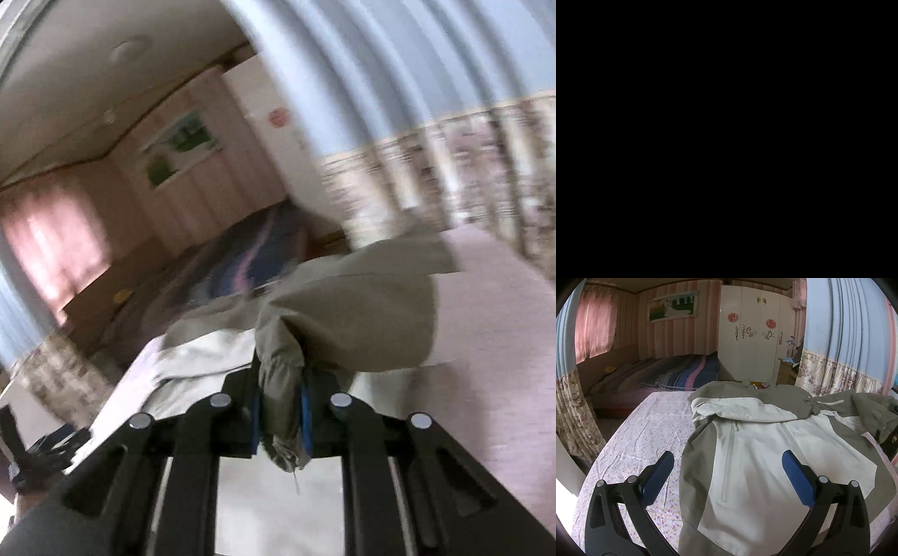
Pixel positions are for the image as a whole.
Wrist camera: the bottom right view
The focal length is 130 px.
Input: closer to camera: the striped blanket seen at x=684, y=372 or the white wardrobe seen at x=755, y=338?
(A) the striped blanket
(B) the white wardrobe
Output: (A) the striped blanket
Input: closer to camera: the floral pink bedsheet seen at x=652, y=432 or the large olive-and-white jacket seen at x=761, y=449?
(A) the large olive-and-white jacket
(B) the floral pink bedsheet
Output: (A) the large olive-and-white jacket
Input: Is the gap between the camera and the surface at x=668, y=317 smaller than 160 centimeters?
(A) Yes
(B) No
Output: (B) No
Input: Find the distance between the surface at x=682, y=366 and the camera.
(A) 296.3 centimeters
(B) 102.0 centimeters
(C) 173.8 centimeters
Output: (C) 173.8 centimeters
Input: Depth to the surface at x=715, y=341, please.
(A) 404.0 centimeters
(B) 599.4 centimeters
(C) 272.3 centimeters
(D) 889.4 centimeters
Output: (C) 272.3 centimeters
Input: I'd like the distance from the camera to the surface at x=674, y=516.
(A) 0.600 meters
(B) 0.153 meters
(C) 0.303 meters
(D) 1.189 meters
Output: (B) 0.153 meters
